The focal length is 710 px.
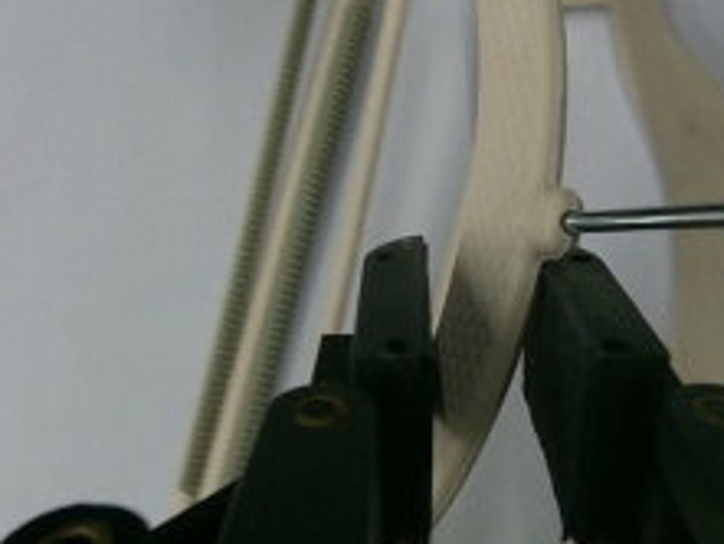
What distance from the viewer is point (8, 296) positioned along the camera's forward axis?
29.5 centimetres

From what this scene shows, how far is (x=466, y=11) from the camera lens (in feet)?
0.594

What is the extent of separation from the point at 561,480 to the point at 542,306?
0.023 m

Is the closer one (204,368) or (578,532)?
(578,532)

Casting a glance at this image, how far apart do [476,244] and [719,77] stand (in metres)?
0.075

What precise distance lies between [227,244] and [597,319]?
0.156 meters

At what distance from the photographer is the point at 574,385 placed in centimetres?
7.7

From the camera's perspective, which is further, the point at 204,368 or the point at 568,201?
the point at 204,368

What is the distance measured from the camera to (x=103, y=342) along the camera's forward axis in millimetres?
247

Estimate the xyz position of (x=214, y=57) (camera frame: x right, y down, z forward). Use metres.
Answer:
(-0.050, -0.074, 0.245)

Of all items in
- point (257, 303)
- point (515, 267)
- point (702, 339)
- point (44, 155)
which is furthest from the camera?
point (44, 155)

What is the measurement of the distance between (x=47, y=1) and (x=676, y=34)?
295mm

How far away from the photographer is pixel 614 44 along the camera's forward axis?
15.1cm

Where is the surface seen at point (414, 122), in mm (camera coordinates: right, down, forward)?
(14, -39, 184)

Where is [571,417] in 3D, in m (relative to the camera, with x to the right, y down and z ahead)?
(0.023, 0.016, 0.077)

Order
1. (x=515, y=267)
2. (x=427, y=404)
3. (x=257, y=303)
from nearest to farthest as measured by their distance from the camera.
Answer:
(x=427, y=404) < (x=515, y=267) < (x=257, y=303)

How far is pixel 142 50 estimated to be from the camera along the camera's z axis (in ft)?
0.900

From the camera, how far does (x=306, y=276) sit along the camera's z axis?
0.194 metres

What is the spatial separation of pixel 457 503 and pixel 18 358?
0.647ft

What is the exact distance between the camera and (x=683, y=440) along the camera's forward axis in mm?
66

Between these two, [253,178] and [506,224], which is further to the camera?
[253,178]

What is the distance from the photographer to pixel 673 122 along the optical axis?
0.451 ft

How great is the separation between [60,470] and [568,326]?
215mm
